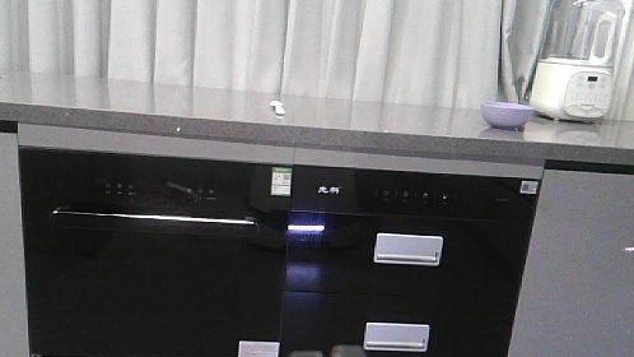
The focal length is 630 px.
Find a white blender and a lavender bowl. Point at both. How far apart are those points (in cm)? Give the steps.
White blender: pixel (576, 55), depth ≈ 190.2 cm
Lavender bowl: pixel (507, 112), depth ≈ 155.9 cm
Difference in the image plane ≈ 38.4 cm
Depth difference = 190.2 - 155.9 = 34.3 cm
Straight-line distance = √(difference in the image plane² + depth difference²) = √(38.4² + 34.3²) = 51.5 cm
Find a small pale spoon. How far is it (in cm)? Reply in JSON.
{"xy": [275, 107], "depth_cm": 157.2}
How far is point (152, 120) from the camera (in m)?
1.35
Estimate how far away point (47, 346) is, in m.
1.49
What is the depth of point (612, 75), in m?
1.84
